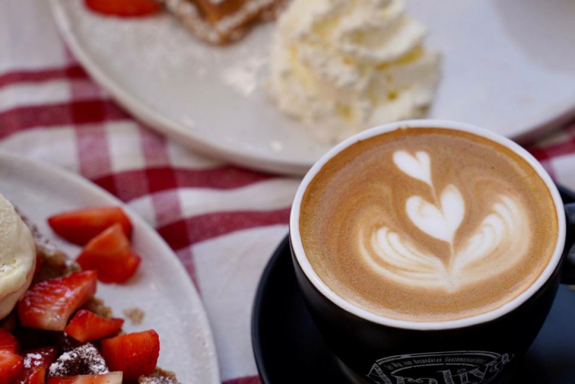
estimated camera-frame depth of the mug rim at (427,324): 12.9in
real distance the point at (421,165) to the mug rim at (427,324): 2.9in
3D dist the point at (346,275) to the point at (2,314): 5.3in
